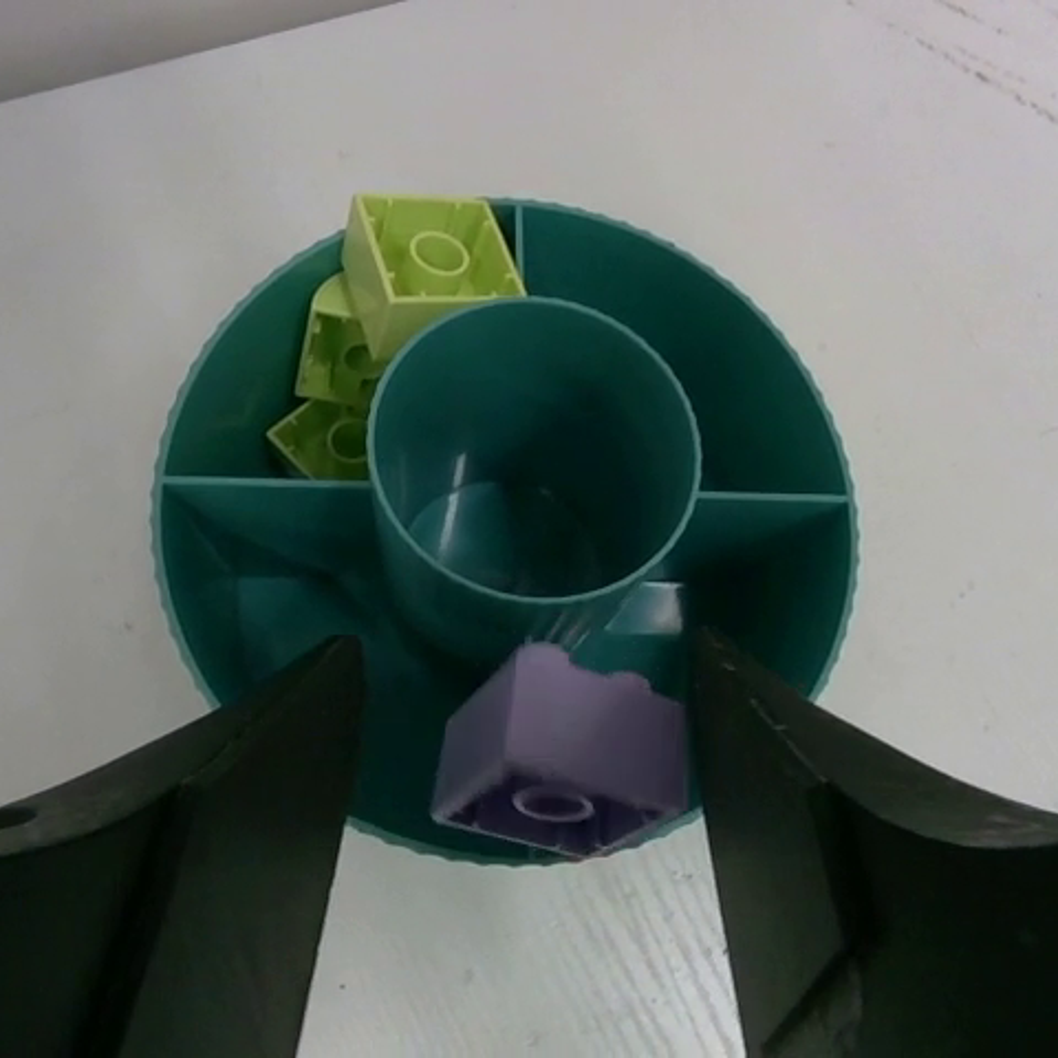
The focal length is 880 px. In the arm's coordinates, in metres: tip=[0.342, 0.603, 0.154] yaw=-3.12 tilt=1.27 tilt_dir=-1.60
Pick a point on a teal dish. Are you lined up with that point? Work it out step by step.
Teal dish: pixel (818, 468)
Spot straight below the gripper: (470, 749)
Gap right in the picture ≈ 0.071 m
Gap up in the picture ≈ 0.050 m
Picture right, in the arm's axes = (cos(yaw), sin(yaw)) = (cos(-3.12), sin(-3.12)) = (-1.000, -0.022)
Picture up, in the arm's axes = (-sin(yaw), cos(yaw)) = (0.022, -1.000)
Move = gap right × picture right + gap up × picture up = 0.071 × (-1.000, -0.022) + 0.050 × (0.022, -1.000) = (-0.070, -0.052) m
New position = tip + move = (0.342, 0.603) + (-0.070, -0.052) = (0.272, 0.551) m
Length of the move = √((-0.070)² + (-0.052)²) = 0.087 m
Lined up (within 0.02 m)? 0.087 ≥ 0.02, so no
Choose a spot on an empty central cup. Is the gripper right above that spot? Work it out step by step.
Empty central cup: pixel (534, 452)
Spot straight below the gripper: (470, 749)
Gap right in the picture ≈ 0.009 m
Gap up in the picture ≈ 0.065 m
Picture right, in the arm's axes = (cos(yaw), sin(yaw)) = (cos(-3.12), sin(-3.12)) = (-1.000, -0.022)
Picture up, in the arm's axes = (-sin(yaw), cos(yaw)) = (0.022, -1.000)
Move = gap right × picture right + gap up × picture up = 0.009 × (-1.000, -0.022) + 0.065 × (0.022, -1.000) = (-0.008, -0.065) m
New position = tip + move = (0.342, 0.603) + (-0.008, -0.065) = (0.334, 0.538) m
Length of the move = √((-0.008)² + (-0.065)²) = 0.065 m
Lined up (within 0.02 m)? 0.065 ≥ 0.02, so no
